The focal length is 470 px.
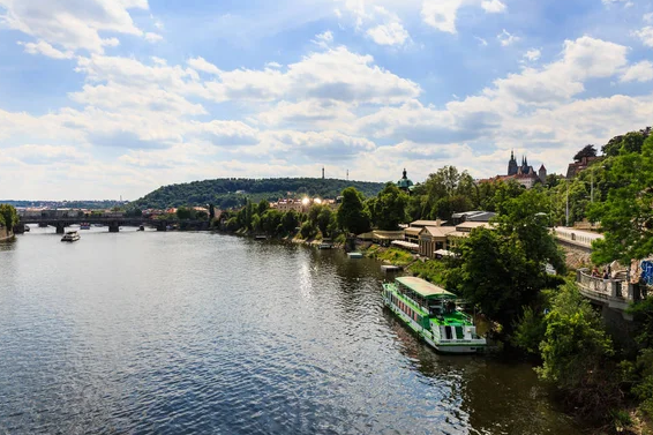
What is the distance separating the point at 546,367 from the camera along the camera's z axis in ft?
106

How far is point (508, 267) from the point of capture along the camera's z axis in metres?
45.5

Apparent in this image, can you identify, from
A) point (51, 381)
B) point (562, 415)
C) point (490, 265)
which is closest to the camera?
point (562, 415)

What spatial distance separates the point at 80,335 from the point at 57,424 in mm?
21470

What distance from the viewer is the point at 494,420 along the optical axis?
101 feet

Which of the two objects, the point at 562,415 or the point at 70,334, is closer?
the point at 562,415

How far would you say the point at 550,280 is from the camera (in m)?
46.1

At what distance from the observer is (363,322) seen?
181ft

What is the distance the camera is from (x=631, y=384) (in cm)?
3004

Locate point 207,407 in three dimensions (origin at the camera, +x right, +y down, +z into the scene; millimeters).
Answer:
(-8445, 13466, 32880)

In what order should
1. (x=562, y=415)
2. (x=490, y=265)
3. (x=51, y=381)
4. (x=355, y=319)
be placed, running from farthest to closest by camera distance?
(x=355, y=319) > (x=490, y=265) > (x=51, y=381) > (x=562, y=415)

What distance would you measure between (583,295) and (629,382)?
332 inches

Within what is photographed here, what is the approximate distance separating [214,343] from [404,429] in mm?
24351

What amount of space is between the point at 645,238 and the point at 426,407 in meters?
17.9

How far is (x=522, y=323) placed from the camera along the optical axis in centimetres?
4146

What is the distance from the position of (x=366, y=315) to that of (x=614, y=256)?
32.5 meters

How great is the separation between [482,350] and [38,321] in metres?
50.2

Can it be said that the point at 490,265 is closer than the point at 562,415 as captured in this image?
No

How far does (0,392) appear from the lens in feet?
115

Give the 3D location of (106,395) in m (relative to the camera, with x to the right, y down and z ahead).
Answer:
(-16.37, 13.25, 34.54)

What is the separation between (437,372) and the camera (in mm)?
39403

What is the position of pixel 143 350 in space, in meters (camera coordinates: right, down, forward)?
(-17.73, 12.88, 45.06)

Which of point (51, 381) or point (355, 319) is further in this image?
point (355, 319)
